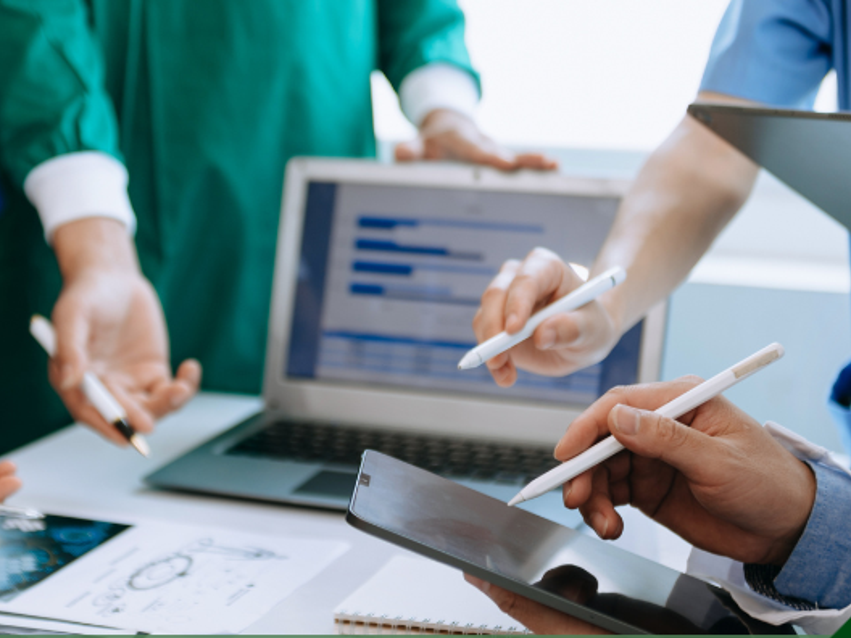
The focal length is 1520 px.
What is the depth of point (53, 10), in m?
1.191
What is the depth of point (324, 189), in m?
1.209
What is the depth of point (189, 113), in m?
1.271
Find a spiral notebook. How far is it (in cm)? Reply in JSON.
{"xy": [421, 603], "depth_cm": 80.2}
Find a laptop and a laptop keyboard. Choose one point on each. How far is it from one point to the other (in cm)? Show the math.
Laptop: at (406, 332), depth ≈ 118.5 cm
Laptop keyboard: at (397, 447), depth ≈ 110.6 cm
Gap across the image ≈ 8.8 cm
Depth gap = 118.5 − 110.6 = 7.9 cm
Distance = √(gap across the image² + depth gap²) = √(8.8² + 7.9²) = 11.8 cm
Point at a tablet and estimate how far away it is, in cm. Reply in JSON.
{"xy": [539, 555], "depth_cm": 72.1}
